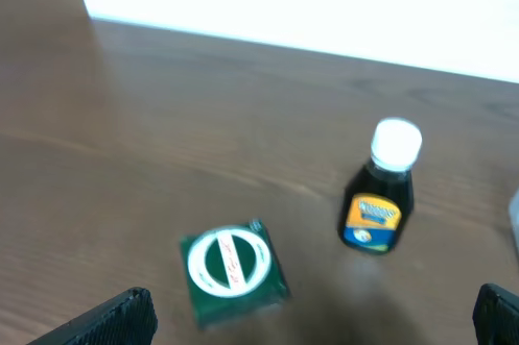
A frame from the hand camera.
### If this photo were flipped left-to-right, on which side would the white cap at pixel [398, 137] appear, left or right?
Left.

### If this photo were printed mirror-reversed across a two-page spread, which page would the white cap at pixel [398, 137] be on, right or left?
Left.

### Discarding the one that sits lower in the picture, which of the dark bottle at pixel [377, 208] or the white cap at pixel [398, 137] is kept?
The white cap.

